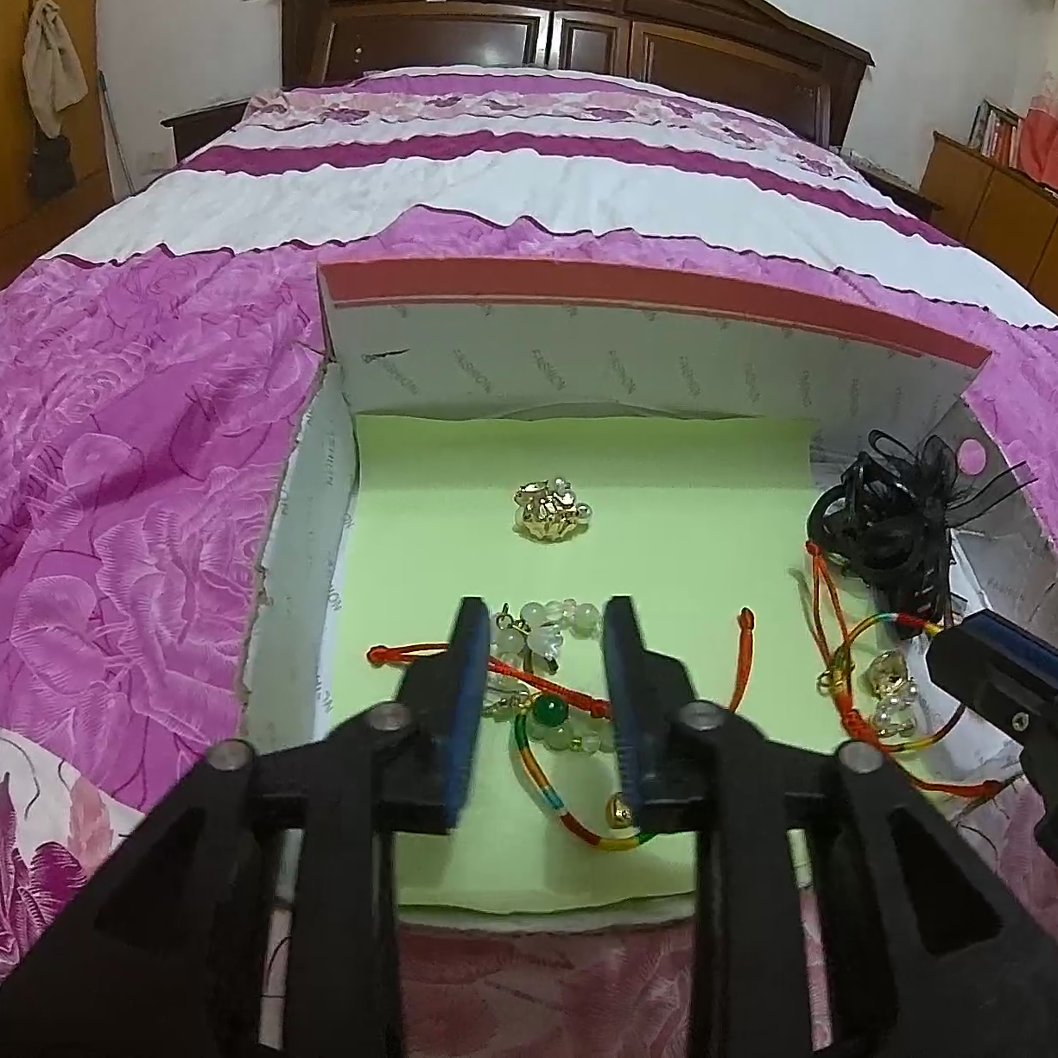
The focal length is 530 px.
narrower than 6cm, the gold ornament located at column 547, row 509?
yes

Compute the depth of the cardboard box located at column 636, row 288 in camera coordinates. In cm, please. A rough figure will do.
approx. 16cm

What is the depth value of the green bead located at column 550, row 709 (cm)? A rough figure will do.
approx. 13cm

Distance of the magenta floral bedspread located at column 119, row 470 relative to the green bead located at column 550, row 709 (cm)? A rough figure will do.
approx. 20cm

